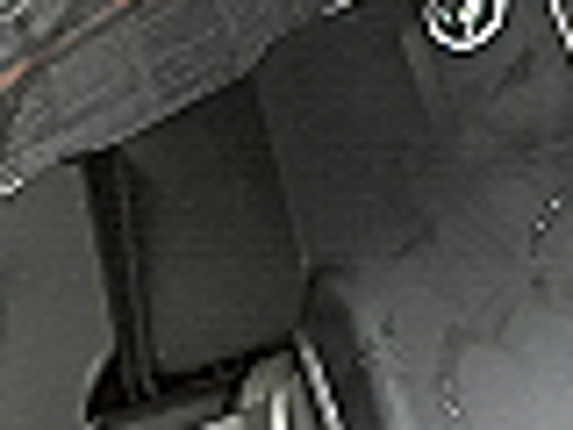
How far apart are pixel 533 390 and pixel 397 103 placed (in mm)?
217

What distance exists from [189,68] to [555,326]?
640 millimetres

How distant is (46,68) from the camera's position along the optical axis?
3.230 ft

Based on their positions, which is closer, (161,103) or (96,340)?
(96,340)

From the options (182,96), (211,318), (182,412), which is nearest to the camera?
(182,412)

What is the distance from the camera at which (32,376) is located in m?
0.586

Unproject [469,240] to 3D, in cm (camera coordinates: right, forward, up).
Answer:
(12.2, 40.7, -1.7)

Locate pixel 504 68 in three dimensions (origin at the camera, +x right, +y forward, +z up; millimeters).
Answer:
(146, 410, 98)

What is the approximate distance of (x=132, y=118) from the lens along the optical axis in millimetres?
915

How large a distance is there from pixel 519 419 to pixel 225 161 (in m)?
0.327

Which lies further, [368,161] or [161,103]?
[161,103]

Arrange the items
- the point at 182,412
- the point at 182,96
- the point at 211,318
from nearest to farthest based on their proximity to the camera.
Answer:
the point at 182,412, the point at 211,318, the point at 182,96

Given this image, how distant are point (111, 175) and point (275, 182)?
0.581 ft

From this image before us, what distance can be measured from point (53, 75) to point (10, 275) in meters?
0.452

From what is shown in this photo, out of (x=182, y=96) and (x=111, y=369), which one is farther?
(x=182, y=96)

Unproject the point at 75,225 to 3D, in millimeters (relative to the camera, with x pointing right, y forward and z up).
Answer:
(-189, 591, -11)

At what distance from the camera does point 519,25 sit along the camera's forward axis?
40.8 cm

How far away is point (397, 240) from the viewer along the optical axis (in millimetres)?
432

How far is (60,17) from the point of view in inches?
38.33

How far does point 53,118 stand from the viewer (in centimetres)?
97.9

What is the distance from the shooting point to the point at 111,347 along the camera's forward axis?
0.547m

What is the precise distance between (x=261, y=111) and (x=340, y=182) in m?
0.131

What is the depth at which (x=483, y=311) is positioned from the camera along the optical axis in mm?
395
